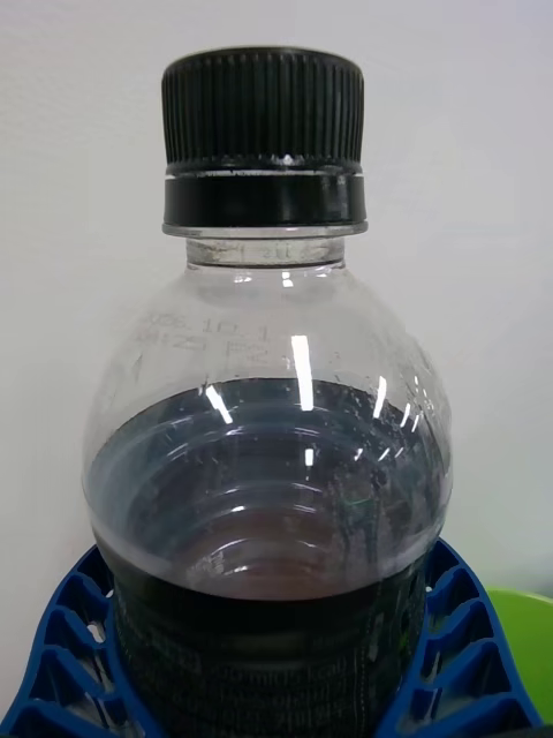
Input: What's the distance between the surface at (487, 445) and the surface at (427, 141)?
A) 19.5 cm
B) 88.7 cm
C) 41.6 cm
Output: A
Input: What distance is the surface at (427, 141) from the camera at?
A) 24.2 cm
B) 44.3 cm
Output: A
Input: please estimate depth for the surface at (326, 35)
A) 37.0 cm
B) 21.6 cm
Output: B
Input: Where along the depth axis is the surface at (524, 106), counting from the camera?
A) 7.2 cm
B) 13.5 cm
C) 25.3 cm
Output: C
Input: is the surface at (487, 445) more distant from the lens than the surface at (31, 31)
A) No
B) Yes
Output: B
